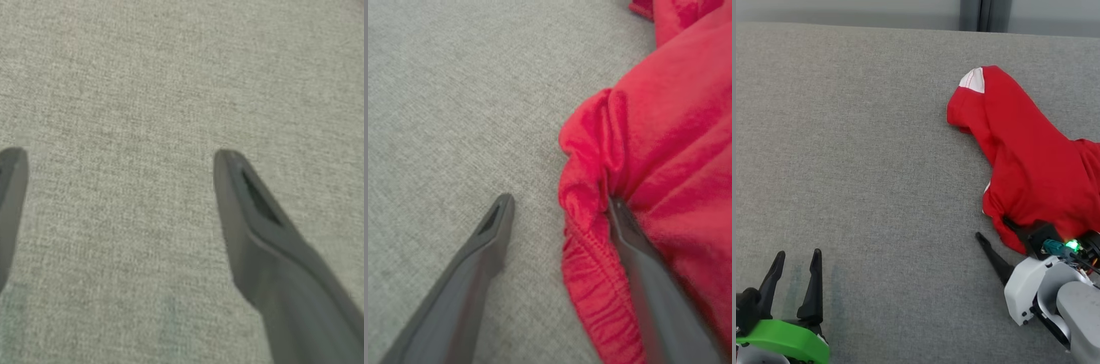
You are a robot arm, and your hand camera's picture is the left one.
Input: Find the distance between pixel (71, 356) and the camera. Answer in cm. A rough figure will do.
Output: 13 centimetres
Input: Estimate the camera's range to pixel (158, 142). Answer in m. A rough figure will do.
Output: 0.18 metres
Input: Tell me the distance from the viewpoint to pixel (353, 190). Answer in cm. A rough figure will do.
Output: 20 centimetres
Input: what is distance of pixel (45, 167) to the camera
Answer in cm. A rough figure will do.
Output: 16 centimetres
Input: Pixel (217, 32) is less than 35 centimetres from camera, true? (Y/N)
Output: Y
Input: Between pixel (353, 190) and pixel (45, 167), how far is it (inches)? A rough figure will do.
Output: 5 inches
